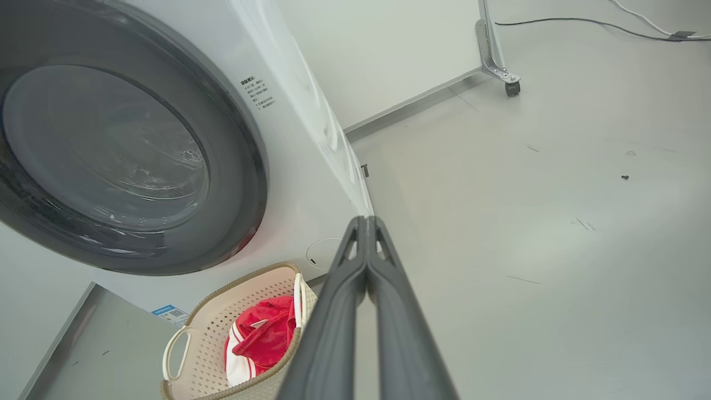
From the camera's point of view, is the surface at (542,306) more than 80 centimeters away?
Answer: Nope
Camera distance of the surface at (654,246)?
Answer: 40.7 centimeters
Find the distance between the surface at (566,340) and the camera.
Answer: 38.1 centimeters
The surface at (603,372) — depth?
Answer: 33.7 centimeters
